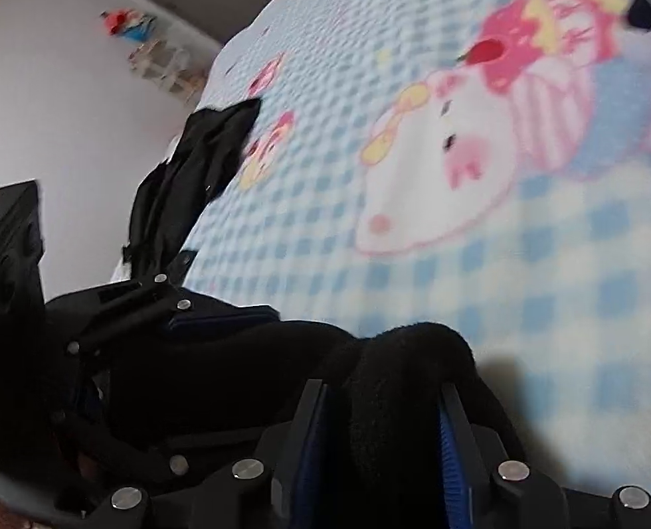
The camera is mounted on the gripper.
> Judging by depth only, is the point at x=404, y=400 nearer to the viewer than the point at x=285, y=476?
nope
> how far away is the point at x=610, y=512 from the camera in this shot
roughly 0.055 metres
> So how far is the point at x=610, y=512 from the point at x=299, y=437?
roughly 0.071 metres
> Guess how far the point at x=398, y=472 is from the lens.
roughly 0.093 metres
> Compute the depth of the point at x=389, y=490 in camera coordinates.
roughly 0.092 metres
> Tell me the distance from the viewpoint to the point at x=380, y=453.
roughly 0.095 metres
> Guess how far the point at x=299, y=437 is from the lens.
roughly 0.087 metres
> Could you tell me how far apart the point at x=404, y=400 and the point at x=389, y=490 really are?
roughly 0.024 metres
